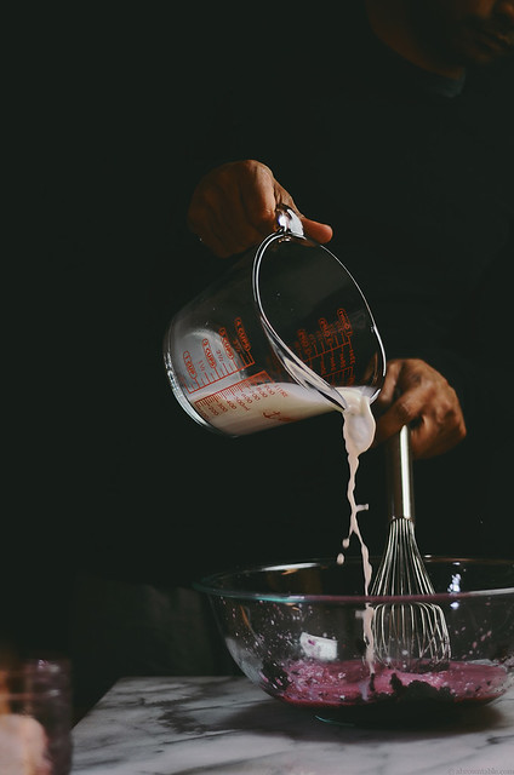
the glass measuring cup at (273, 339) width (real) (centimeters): 15
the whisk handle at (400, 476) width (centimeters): 2
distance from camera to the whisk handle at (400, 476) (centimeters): 108
